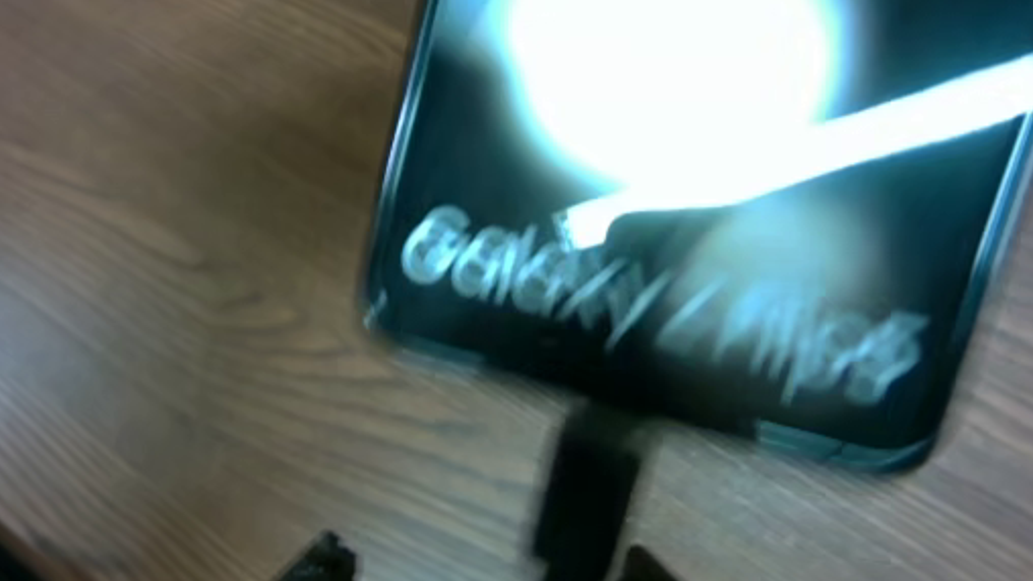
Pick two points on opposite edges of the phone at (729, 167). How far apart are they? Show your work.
True span ≈ 6.7 cm
Edges: (404, 97), (1012, 229)
Span in pixels = √((1012 − 404)² + (229 − 97)²) = 622 px
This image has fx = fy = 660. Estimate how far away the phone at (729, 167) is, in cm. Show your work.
Depth = focal length × true span / span in pixels = 660 × 6.7 / 622 = 7.1 cm
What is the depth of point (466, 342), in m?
0.079
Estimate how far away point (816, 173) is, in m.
0.069
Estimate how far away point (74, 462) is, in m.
0.374
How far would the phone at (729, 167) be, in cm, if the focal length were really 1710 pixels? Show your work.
Depth = focal length × true span / span in pixels = 1710 × 6.7 / 622 = 18.4 cm
